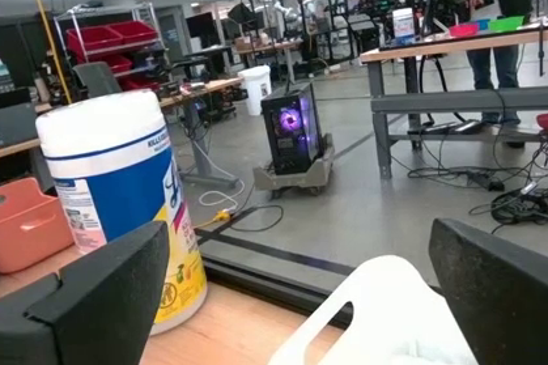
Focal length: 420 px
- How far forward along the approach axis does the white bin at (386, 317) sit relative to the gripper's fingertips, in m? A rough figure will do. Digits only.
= 0.15
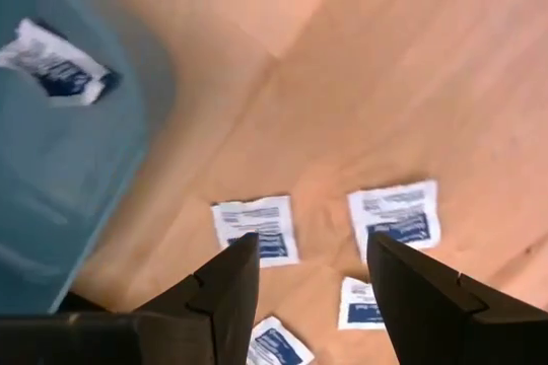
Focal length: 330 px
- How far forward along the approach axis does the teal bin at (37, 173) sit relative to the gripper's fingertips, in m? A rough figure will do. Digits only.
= 0.08
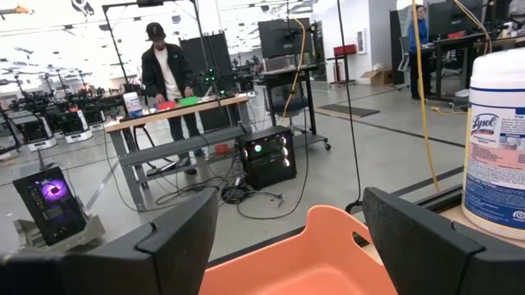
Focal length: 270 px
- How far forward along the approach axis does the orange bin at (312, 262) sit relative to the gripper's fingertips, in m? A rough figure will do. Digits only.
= 0.15
